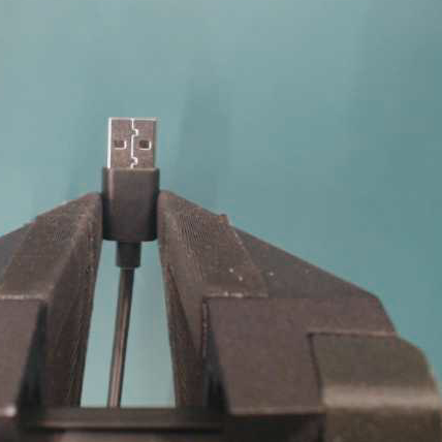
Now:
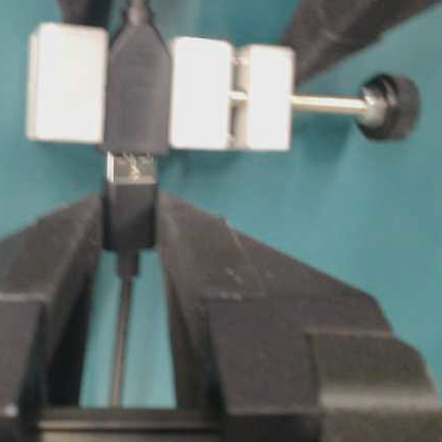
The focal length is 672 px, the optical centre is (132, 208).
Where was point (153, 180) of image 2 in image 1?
moved
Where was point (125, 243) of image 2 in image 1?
moved
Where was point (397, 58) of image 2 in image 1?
out of view
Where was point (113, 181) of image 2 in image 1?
moved
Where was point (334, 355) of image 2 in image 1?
on the gripper
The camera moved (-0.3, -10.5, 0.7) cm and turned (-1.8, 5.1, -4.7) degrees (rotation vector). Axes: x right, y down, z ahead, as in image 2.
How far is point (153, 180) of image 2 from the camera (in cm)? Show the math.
In image 1: it moved, so can't triangulate
Depth by eye ≈ 17.1 cm
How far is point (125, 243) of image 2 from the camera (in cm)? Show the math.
In image 1: it moved, so can't triangulate
Depth by eye ≈ 17.2 cm
